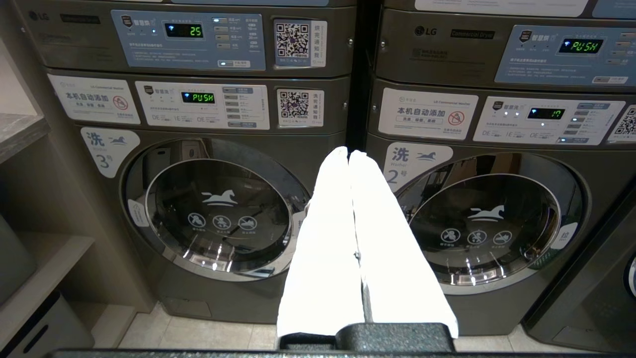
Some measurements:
How far apart are the spot at pixel <242, 29> and the washers at <218, 218> in real space, point to point? (Unit: cm) Leave out the unit.
54.1
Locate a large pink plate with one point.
not in the image
How much is the distance from the spot at pixel <113, 252> to the spot at pixel <594, 266>? (Unit: cm) Leave out the unit.
152.1
Checking: how far is the spot at pixel <584, 131> from my camera right now? (Unit: cm) Leave out the unit.
68.6
